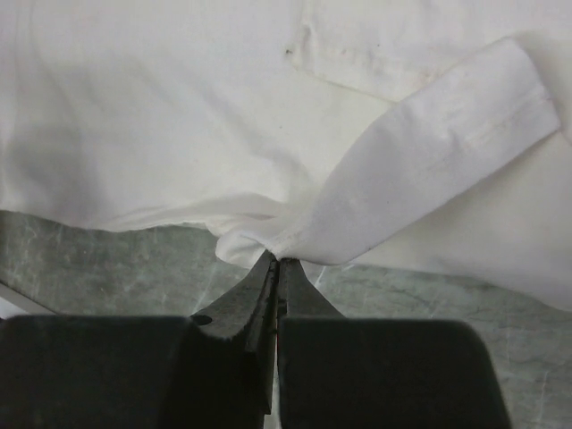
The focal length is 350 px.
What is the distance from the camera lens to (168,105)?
0.28 meters

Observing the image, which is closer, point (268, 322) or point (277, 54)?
point (268, 322)

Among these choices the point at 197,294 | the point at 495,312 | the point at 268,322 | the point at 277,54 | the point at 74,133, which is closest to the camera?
the point at 268,322

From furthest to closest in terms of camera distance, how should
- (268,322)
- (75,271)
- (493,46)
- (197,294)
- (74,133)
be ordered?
1. (75,271)
2. (74,133)
3. (197,294)
4. (493,46)
5. (268,322)

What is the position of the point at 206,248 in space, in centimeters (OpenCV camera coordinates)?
(-7.2, 3.0, 29.4)

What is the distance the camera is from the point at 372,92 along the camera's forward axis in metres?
0.21

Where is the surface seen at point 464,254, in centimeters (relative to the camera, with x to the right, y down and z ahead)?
(9.3, 2.2, 18.9)

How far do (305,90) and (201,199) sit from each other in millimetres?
120

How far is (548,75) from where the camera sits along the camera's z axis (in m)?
0.17

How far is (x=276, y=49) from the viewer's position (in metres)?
0.23

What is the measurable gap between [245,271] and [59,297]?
0.28 metres

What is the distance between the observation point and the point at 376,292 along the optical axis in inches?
9.15

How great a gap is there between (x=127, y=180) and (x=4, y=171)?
0.725ft

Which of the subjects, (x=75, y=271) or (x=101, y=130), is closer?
(x=101, y=130)

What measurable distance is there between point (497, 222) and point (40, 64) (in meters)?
0.43

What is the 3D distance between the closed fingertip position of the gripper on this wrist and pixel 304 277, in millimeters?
43

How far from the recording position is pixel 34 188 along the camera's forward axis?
395mm

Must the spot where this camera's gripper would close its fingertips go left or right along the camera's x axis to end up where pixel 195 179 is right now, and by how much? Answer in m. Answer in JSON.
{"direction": "left", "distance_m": 0.073}

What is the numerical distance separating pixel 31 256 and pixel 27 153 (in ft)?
0.43

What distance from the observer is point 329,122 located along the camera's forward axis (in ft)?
0.74

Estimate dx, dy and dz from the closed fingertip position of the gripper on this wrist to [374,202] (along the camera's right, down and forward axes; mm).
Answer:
(44, -23, 21)

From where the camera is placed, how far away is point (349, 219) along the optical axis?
0.17m

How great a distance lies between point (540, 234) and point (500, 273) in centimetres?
2.8

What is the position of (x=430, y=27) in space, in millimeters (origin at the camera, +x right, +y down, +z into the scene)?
(75, -102, 191)

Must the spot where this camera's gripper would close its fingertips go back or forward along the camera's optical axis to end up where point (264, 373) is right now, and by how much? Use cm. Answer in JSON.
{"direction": "back", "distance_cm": 9.8}

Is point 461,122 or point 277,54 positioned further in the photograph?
point 277,54

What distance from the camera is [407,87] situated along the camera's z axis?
19.9 centimetres
